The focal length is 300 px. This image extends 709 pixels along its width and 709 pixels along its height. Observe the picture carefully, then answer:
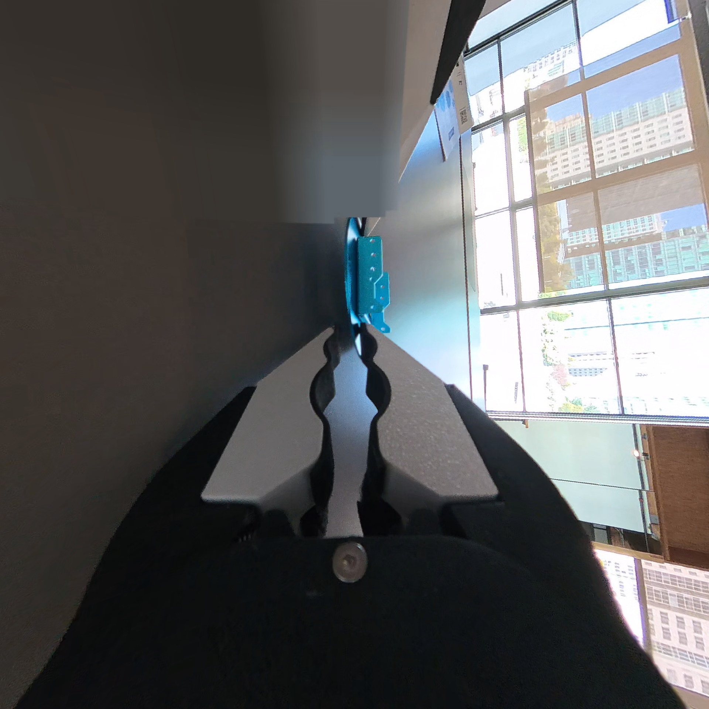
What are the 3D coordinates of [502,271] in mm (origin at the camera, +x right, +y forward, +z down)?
(1748, 3524, -987)

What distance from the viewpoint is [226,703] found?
37mm

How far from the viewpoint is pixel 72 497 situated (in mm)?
69

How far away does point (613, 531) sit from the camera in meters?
2.50

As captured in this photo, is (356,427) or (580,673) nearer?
(580,673)

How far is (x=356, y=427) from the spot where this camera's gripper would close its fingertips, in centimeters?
6.4

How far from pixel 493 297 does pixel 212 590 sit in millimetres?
3935

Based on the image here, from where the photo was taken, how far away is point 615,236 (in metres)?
3.00

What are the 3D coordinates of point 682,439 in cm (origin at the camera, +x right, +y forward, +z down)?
(258.1, 233.8, 67.2)

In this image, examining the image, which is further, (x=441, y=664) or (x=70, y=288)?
(x=70, y=288)

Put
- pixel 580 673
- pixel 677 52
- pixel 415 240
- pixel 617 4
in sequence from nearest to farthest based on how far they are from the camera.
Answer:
pixel 580 673 → pixel 415 240 → pixel 677 52 → pixel 617 4

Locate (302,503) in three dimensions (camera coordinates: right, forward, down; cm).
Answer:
(-1.3, 7.2, 3.6)

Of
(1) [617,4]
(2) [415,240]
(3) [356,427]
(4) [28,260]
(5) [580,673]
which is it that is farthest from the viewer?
(1) [617,4]

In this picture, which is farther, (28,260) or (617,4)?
(617,4)

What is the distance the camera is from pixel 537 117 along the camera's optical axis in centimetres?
353.9

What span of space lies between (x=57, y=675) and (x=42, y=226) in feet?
0.28

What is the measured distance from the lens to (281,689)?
0.04 meters

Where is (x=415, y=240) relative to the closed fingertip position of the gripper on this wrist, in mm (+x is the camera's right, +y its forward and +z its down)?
(64, 154, -104)

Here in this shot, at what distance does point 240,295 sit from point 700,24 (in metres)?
4.97

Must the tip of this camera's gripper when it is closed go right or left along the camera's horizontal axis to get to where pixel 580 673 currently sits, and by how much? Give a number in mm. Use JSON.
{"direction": "right", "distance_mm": 31}

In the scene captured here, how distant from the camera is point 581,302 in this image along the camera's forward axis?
3.08m

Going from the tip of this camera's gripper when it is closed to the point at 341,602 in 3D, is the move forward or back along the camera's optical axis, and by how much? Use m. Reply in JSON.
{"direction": "back", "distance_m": 0.108}

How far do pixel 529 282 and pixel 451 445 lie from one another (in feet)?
12.82

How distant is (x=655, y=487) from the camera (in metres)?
2.20

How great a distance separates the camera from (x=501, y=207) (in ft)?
11.91

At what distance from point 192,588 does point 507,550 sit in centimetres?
5.4

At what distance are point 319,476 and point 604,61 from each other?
5291mm
